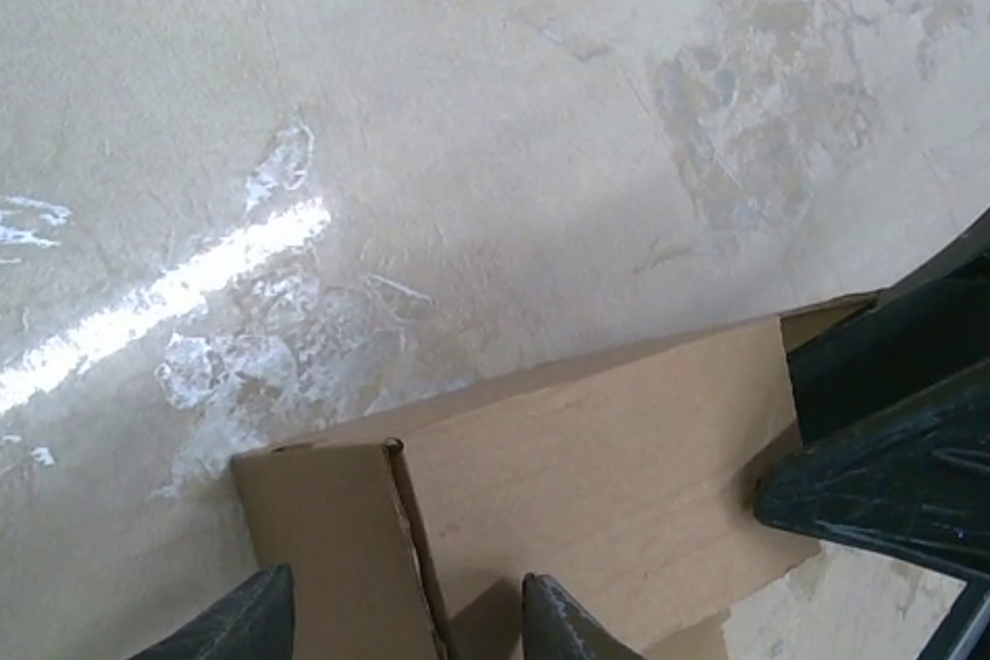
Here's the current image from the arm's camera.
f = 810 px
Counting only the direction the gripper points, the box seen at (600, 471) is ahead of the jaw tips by 2.2 centimeters.
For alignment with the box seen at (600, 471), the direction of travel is right.
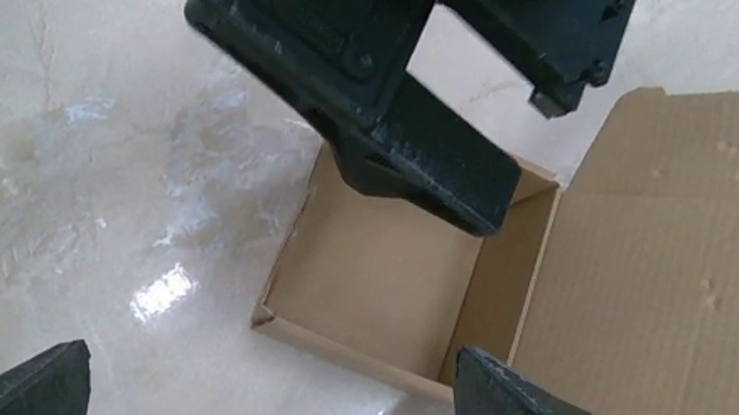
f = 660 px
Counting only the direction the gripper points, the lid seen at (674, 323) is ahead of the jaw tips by 6.0 centimeters.
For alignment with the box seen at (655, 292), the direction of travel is right.
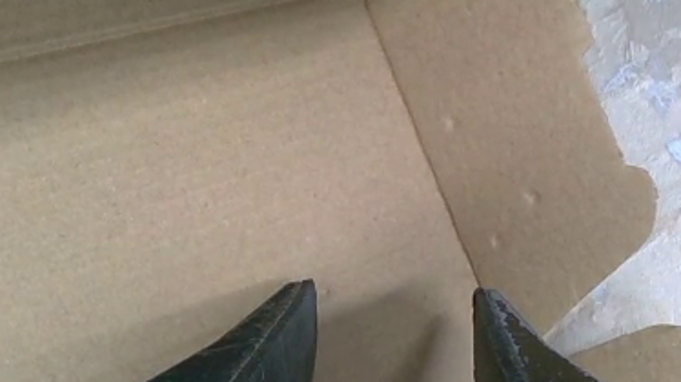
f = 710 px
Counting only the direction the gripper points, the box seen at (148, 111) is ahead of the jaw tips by 3.0 centimeters.
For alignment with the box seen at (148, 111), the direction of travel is left.
